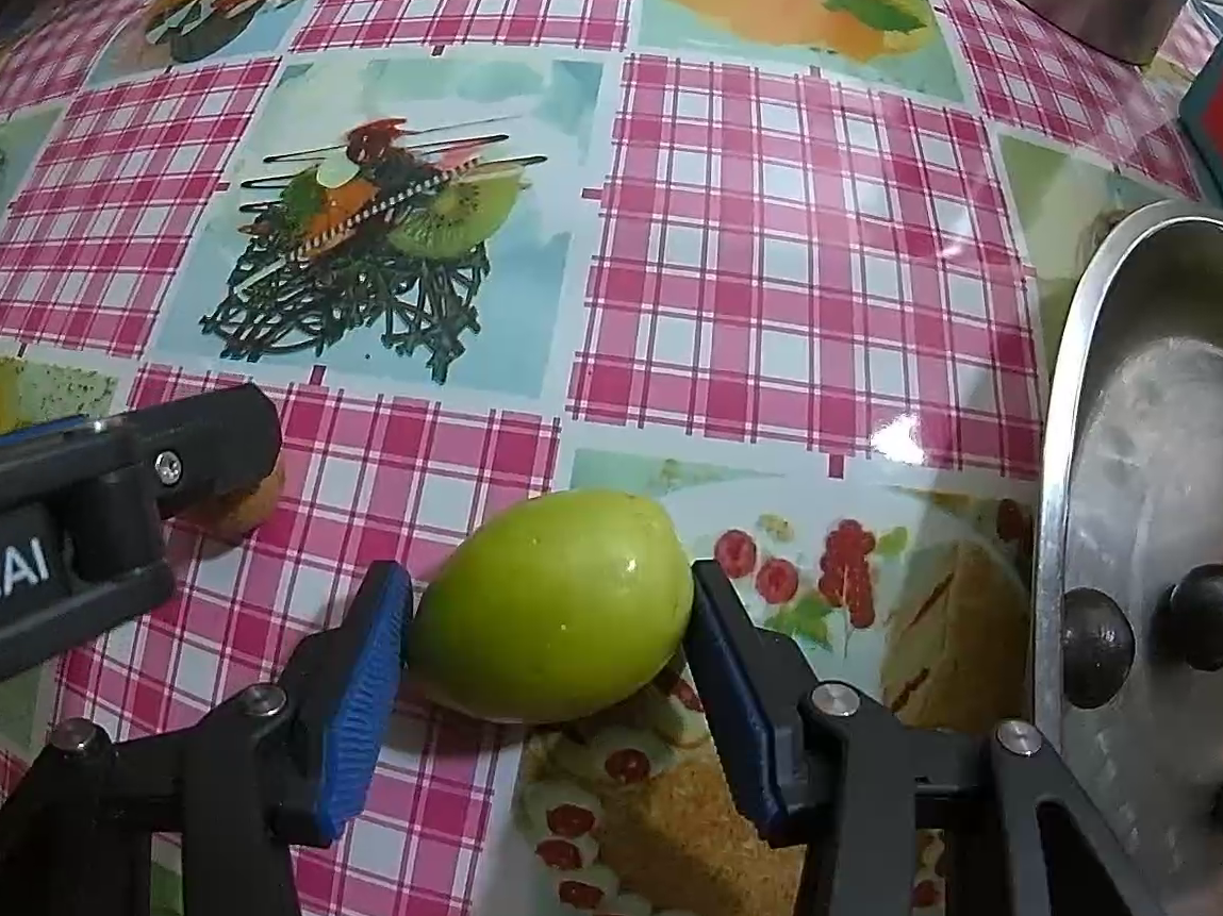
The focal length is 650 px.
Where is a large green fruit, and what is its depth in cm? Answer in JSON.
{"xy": [555, 604], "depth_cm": 9.4}
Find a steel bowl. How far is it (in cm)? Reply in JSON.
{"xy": [1076, 360], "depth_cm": 10.0}
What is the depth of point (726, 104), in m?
0.169
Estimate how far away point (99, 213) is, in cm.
18.6
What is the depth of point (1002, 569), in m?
0.118
